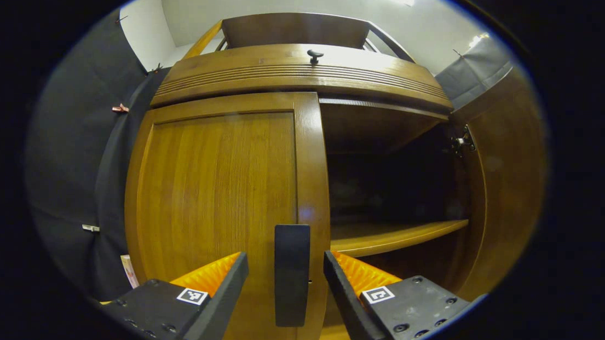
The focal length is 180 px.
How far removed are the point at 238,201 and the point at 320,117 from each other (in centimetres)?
14.7

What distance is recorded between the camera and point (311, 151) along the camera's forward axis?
0.642ft

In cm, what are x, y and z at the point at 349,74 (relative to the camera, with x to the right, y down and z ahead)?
(7.9, -16.9, 23.2)

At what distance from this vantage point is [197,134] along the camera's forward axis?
0.633ft

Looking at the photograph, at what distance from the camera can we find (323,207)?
0.599ft

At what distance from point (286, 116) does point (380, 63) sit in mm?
235

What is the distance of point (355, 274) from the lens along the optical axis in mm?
99

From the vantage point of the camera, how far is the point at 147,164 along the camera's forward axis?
0.571ft

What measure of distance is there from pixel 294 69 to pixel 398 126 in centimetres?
22.8

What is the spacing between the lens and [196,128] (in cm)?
19.5

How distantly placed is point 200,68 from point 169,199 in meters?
0.258

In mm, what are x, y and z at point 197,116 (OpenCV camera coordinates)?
(-140, -83, 198)

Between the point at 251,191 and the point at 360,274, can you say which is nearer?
the point at 360,274

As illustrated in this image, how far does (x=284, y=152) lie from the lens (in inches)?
7.69

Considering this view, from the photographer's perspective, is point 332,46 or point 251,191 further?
point 332,46

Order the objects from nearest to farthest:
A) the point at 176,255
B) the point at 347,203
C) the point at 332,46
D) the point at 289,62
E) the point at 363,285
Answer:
the point at 363,285 → the point at 176,255 → the point at 289,62 → the point at 332,46 → the point at 347,203

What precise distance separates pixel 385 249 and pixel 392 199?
339 mm

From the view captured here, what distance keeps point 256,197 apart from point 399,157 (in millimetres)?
443

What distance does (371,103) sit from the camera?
0.775 ft

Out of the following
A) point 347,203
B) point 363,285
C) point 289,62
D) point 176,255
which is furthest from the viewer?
point 347,203

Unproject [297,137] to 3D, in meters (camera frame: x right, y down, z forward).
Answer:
(-0.006, -0.043, 0.198)

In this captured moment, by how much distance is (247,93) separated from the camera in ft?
0.718

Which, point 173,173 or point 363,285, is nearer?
point 363,285
